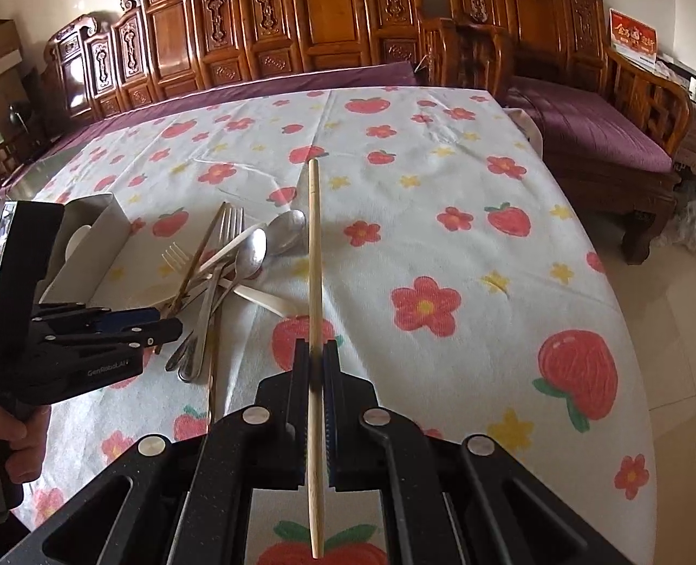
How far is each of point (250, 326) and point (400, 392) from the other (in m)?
0.13

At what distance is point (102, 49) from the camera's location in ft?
3.28

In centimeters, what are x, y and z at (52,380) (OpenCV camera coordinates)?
(-14.4, 5.2, 11.1)

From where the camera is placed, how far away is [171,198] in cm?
39.0

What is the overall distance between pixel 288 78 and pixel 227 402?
117.8 centimetres

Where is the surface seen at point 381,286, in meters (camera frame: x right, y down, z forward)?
(0.027, 0.003, 0.272)

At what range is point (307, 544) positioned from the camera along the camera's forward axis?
152 mm

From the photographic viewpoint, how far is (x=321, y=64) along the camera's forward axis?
107.0 centimetres

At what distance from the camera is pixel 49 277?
30.8cm

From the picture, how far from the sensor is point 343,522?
160mm

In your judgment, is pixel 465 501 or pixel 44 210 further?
pixel 44 210

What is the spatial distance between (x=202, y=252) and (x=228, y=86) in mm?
1142

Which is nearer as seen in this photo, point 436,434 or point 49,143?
point 436,434

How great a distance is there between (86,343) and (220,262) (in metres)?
0.16

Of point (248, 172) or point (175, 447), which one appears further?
point (248, 172)

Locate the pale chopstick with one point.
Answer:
[315, 283]

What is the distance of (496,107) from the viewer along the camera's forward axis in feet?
1.65

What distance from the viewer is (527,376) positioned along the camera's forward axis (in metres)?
0.21
